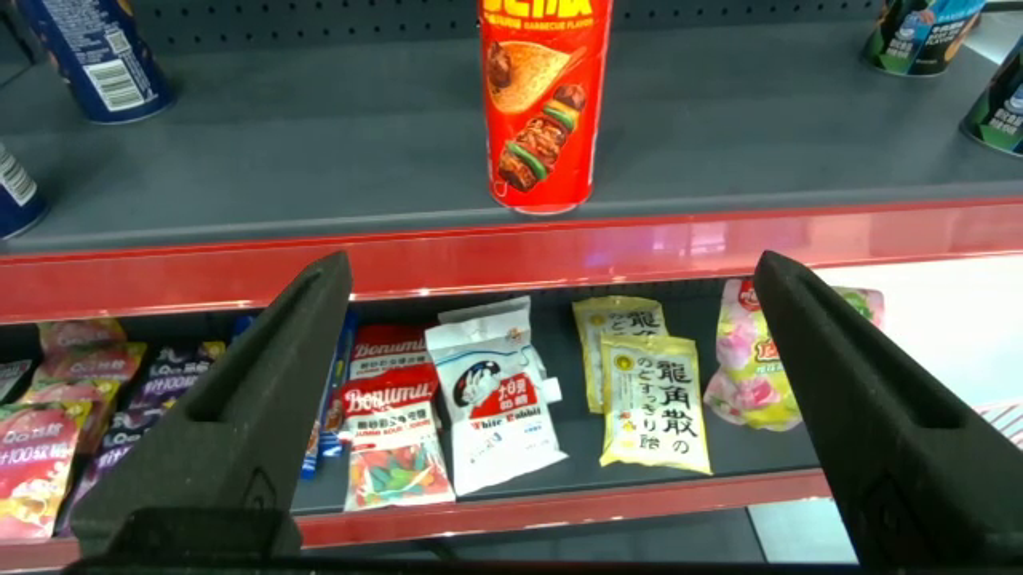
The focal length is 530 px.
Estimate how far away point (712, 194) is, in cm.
33.1
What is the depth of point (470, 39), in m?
0.532
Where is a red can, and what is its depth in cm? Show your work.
Position in the image: (544, 104)
Opposite edges: (486, 107), (600, 107)
Size in pixels = 600 − 486 = 114 px
Actual size ≈ 5.9 cm
Depth = focal length × actual size ÷ size in pixels = 530 × 5.9 ÷ 114 = 27.4 cm
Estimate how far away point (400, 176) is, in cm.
35.4
